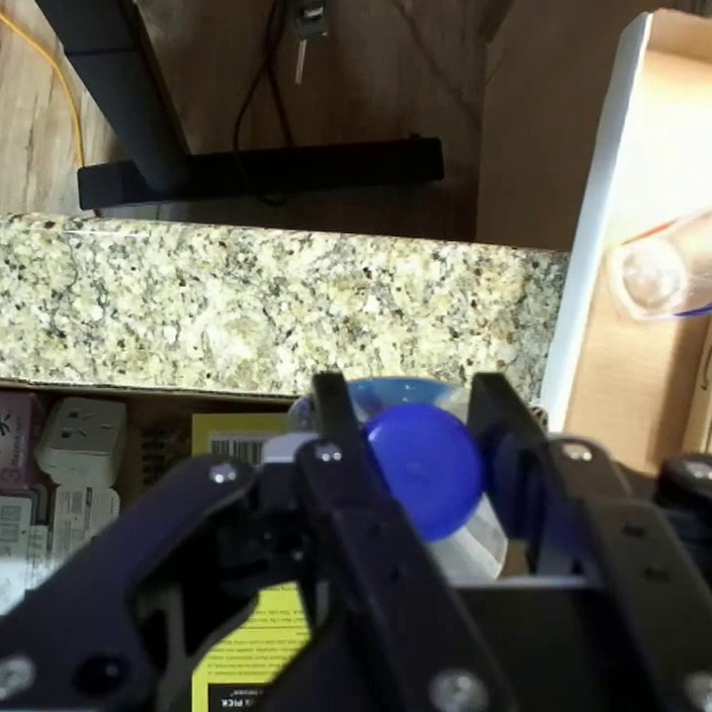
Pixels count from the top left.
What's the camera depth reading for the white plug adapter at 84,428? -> 47.9 centimetres
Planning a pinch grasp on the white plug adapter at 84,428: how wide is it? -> 5.3 centimetres
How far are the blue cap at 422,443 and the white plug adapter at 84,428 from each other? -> 35.7 centimetres
